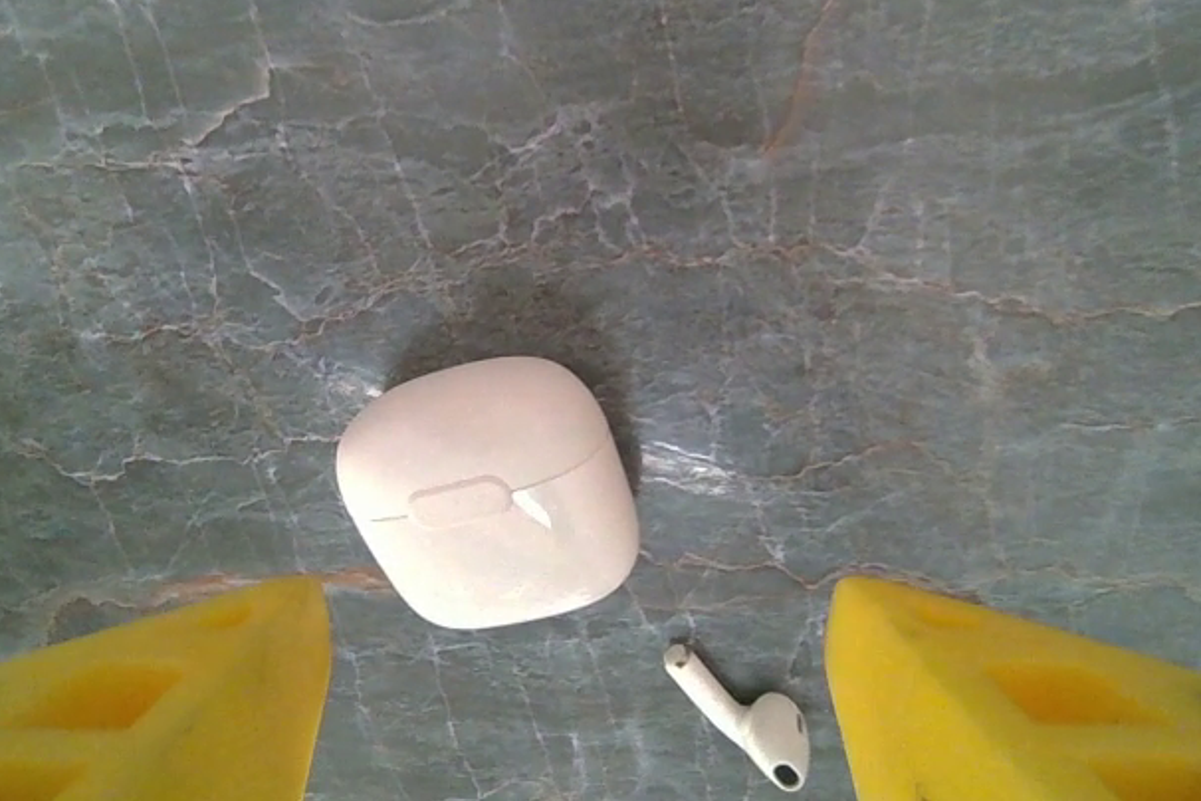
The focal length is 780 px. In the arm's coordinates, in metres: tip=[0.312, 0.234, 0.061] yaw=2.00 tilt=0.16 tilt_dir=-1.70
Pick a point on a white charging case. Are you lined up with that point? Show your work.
White charging case: at (490, 490)
Going straight down, the gripper lands at: (602, 490)
Offset right in the image ≈ -0.016 m
Offset up in the image ≈ 0.001 m
Image right, in the arm's axes = (cos(yaw), sin(yaw)) = (cos(2.00), sin(2.00)) = (-0.416, 0.909)
Image up, in the arm's axes = (-sin(yaw), cos(yaw)) = (-0.909, -0.416)
Move = offset right × image right + offset up × image up = -0.016 × (-0.416, 0.909) + 0.001 × (-0.909, -0.416) = (0.006, -0.015) m
Goal = tip + move = (0.312, 0.234) + (0.006, -0.015) = (0.318, 0.219) m
Length of the move = √(0.006² + (-0.015)²) = 0.016 m
Lined up (within 0.02 m)? 0.016 < 0.02, so yes
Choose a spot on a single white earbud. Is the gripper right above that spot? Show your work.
Single white earbud: at (742, 714)
Going straight down, the gripper lands at: (602, 490)
Offset right in the image ≈ 0.026 m
Offset up in the image ≈ -0.060 m
Image right, in the arm's axes = (cos(yaw), sin(yaw)) = (cos(2.00), sin(2.00)) = (-0.416, 0.909)
Image up, in the arm's axes = (-sin(yaw), cos(yaw)) = (-0.909, -0.416)
Move = offset right × image right + offset up × image up = 0.026 × (-0.416, 0.909) + (-0.060) × (-0.909, -0.416) = (0.044, 0.049) m
Goal = tip + move = (0.312, 0.234) + (0.044, 0.049) = (0.356, 0.283) m
Length of the move = √(0.044² + 0.049²) = 0.066 m
Lined up (within 0.02 m)? 0.066 ≥ 0.02, so no
